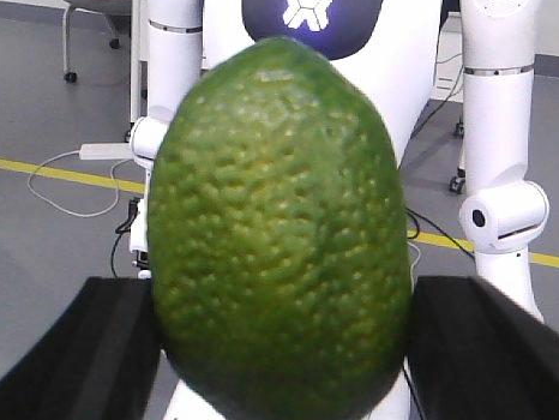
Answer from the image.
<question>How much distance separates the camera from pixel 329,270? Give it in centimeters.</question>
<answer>10.6 cm.</answer>
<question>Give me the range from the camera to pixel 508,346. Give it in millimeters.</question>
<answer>98 mm.</answer>
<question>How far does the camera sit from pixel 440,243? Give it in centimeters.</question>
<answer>214.5 cm.</answer>
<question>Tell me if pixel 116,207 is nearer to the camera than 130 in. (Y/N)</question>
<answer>Y.</answer>
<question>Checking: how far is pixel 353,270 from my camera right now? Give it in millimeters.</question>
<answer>108 mm.</answer>
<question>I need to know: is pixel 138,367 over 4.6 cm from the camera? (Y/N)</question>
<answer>Y.</answer>
